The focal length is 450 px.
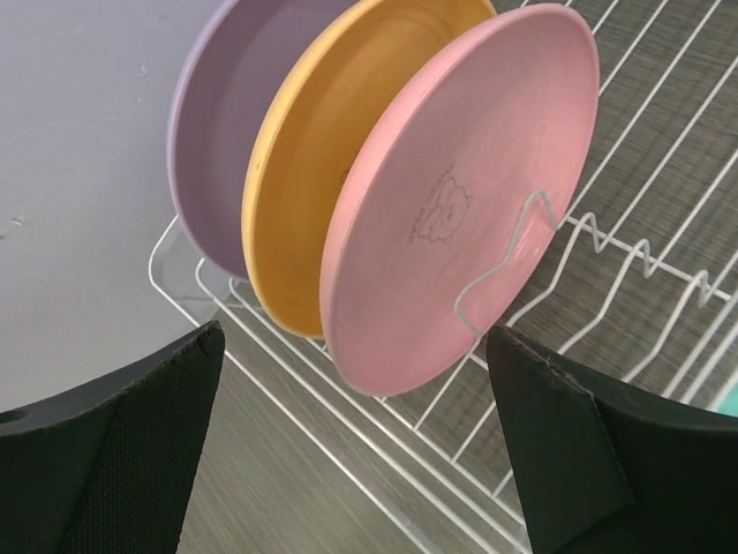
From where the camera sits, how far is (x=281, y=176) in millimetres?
188

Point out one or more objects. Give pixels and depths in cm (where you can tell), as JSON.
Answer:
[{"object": "lavender plate", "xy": [219, 115], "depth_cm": 21.3}, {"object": "pink plate", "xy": [461, 208]}, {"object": "yellow-orange plate", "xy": [311, 173]}]

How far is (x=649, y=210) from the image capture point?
292 millimetres

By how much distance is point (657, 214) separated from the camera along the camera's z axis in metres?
0.290

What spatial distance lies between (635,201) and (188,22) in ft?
0.993

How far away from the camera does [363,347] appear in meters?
0.215

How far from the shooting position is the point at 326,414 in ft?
1.128

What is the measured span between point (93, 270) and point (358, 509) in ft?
0.836

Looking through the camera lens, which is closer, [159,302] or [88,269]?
[88,269]

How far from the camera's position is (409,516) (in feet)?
0.997

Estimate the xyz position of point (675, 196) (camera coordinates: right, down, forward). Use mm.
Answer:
(196, -53, 288)

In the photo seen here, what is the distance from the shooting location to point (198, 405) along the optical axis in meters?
0.123

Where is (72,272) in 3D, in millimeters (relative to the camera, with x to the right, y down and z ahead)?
(-209, -5, 314)

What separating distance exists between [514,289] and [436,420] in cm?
10.4

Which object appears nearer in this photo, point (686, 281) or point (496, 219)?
point (496, 219)

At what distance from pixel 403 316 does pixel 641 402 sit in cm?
15.8

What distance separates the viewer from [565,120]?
23.6 cm

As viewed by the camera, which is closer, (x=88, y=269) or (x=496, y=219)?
(x=496, y=219)
